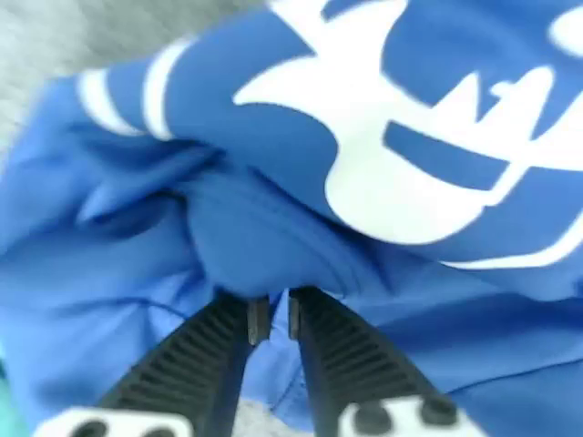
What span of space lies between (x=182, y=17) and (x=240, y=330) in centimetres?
9.9

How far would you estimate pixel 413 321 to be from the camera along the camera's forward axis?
0.466 feet

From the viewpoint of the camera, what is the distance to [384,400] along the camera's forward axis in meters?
0.082

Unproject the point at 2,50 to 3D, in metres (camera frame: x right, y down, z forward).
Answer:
(-0.098, -0.057, 0.139)

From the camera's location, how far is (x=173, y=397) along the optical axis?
0.274 feet

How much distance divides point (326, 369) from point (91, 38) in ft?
0.415

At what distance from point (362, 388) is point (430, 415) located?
0.015 m

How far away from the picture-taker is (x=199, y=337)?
10.2 cm

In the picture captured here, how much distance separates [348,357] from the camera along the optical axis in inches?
3.76

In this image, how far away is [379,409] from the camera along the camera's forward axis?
0.075 m

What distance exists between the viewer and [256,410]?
178 millimetres

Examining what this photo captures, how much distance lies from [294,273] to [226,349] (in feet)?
0.105

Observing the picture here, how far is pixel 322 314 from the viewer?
11.3cm

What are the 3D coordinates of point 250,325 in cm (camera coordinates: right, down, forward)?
(-1.1, 3.1, 12.1)

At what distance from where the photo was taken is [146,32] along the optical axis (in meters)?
0.135

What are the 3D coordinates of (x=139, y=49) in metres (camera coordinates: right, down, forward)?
(-0.050, -0.056, 0.136)
